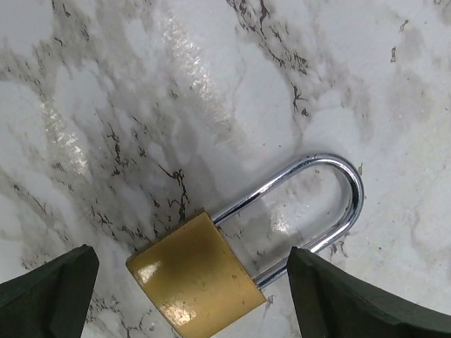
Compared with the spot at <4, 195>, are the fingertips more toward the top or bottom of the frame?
Bottom
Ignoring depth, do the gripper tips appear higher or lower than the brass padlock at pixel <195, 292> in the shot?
Higher
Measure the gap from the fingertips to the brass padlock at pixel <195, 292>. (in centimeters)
Approximately 2.4cm
